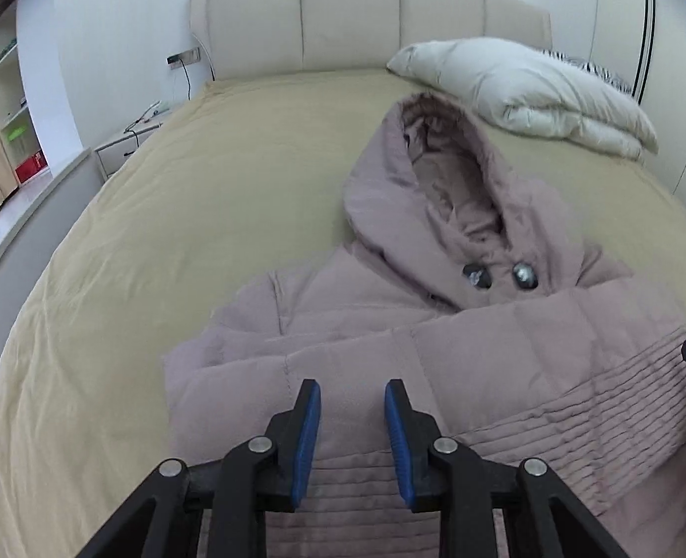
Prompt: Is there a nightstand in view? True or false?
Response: True

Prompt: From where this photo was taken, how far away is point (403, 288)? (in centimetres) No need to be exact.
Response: Measured from the camera, point (403, 288) is 22 cm away.

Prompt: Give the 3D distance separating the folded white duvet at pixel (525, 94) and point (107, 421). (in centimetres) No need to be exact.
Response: The straight-line distance between the folded white duvet at pixel (525, 94) and point (107, 421) is 95 cm.

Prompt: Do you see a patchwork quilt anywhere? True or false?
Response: False

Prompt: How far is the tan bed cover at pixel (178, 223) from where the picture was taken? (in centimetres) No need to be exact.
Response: Measured from the camera, the tan bed cover at pixel (178, 223) is 35 cm away.

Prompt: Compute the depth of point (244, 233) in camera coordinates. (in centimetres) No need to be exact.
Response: Seen from the camera, point (244, 233) lies at a depth of 33 cm.

